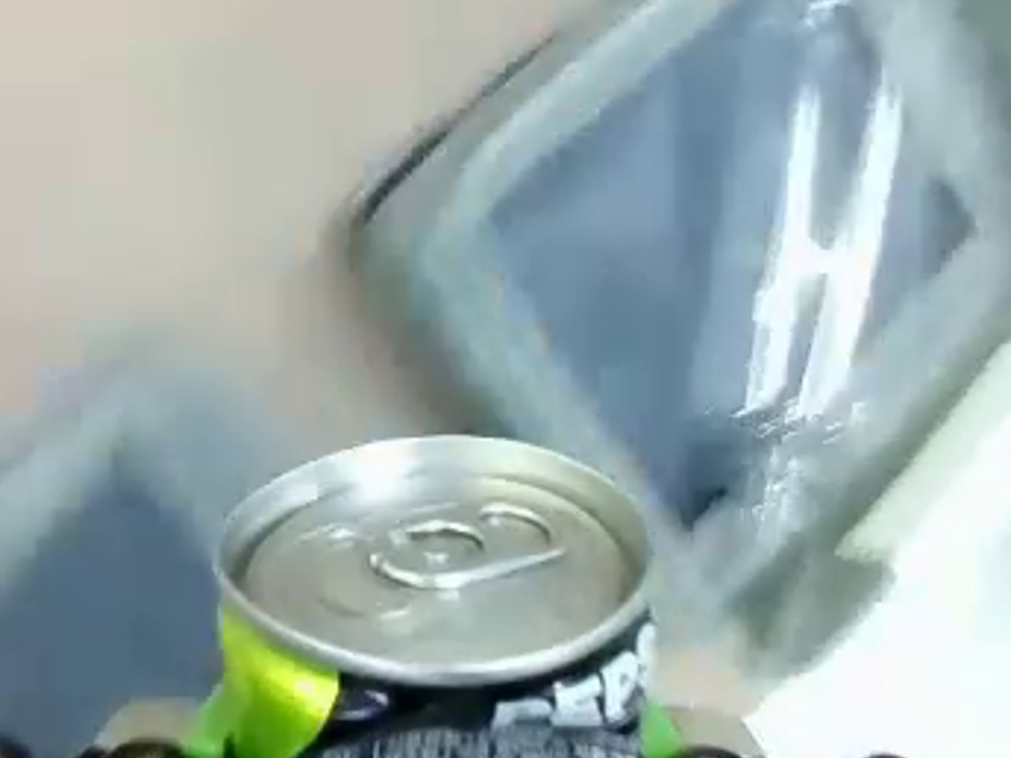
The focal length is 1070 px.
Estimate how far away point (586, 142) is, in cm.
40.4
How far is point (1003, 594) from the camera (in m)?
0.65
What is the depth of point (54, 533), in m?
0.37
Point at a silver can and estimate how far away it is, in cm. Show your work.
Position in the image: (433, 559)
Edges: (218, 562), (648, 562)
Apparent size = 648 − 218 = 430 px
True size ≈ 5.0 cm
Distance from the camera = focal length × true size / apparent size = 1070 × 5.0 / 430 = 12.4 cm
